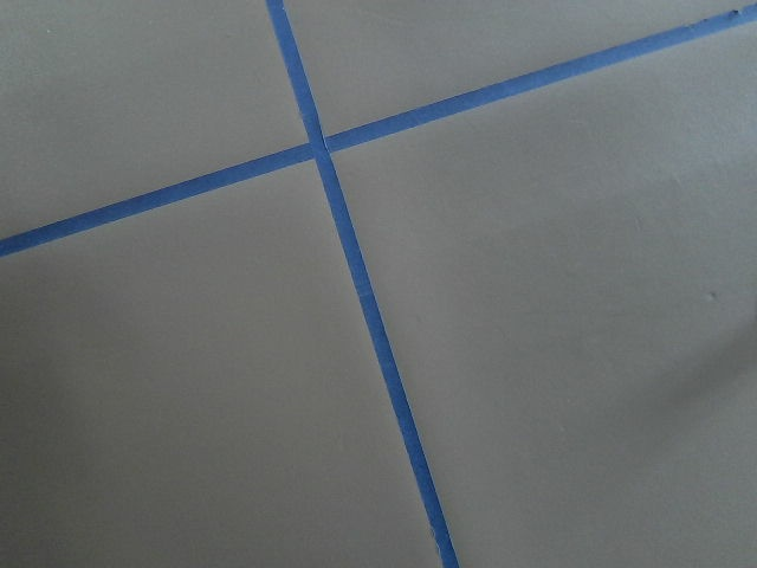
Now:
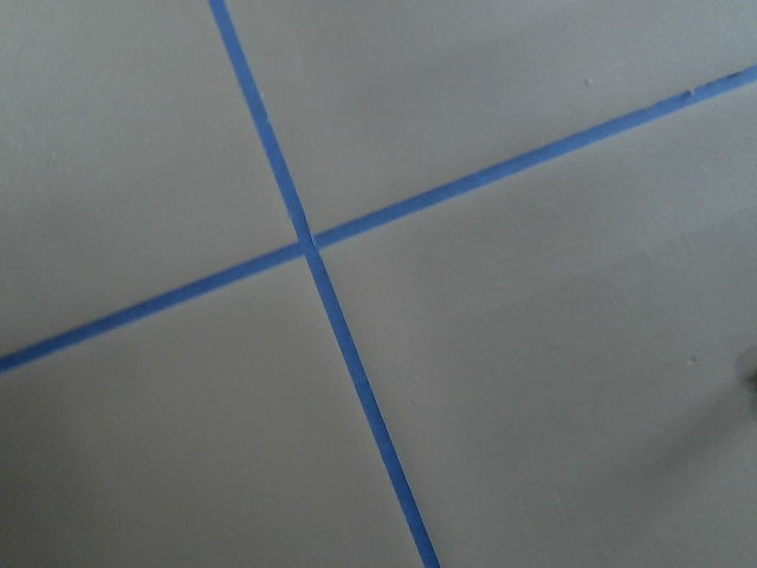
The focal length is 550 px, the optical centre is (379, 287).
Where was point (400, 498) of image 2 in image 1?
[399, 419]
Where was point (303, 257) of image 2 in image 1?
[313, 160]
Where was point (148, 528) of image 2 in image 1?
[136, 434]
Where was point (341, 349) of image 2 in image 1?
[347, 261]
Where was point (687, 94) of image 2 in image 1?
[734, 13]
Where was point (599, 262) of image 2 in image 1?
[625, 186]
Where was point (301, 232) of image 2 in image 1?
[312, 133]
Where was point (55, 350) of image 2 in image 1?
[43, 243]
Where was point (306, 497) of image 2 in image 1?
[302, 412]
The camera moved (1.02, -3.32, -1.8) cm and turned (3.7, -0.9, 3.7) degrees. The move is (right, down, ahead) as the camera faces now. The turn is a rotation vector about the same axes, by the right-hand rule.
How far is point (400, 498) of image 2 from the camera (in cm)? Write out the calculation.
Same point in image 1: (399, 419)
Lens distortion: small
Without the rotation = (399, 419) rotated by (-3.7, 0.9, -3.7) degrees = (418, 455)
Disparity in y = 455 - 498 = -43 px
Pixels from centre = 455 - 287 = 168 px
Depth = (focal length · move down - pixels from centre · move ahead) / disparity = (550 · (-3.32) - 168 · (-1.8)) / (-43) = (-1826 - (-302.4)) / (-43) = -1523.6 / (-43) = 35.4 cm
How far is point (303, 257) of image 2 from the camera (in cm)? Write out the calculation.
Same point in image 1: (313, 160)
Lens distortion: small
Without the rotation = (313, 160) rotated by (-3.7, 0.9, -3.7) degrees = (316, 201)
Disparity in y = 201 - 257 = -56 px
Pixels from centre = 201 - 287 = -86 px
Depth = (focal length · move down - pixels from centre · move ahead) / disparity = (550 · (-3.32) - (-86) · (-1.8)) / (-56) = (-1826 - 154.8) / (-56) = -1980.8 / (-56) = 35.4 cm
